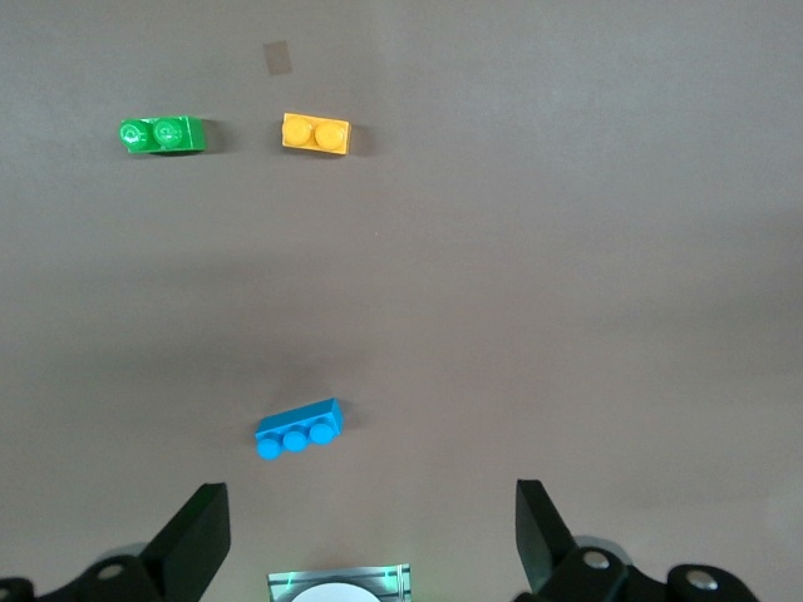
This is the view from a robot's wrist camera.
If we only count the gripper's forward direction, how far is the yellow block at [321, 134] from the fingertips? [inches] Close to 12.5 in.
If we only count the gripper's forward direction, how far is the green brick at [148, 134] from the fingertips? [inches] Close to 12.1 in.
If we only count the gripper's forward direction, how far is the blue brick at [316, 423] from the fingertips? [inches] Close to 14.9 in.
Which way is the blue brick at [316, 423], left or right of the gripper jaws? It's left for the blue brick at [316, 423].
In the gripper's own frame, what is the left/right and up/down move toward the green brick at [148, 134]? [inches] It's 9.1 in left and 7.8 in up in the gripper's frame.
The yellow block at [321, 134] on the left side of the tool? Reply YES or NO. YES.
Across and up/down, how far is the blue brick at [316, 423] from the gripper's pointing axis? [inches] To line the gripper up with the blue brick at [316, 423] in its own frame, it should move 3.6 in left and 4.1 in down.
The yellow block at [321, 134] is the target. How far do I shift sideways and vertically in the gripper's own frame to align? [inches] Go 2.8 in left and 7.8 in up.
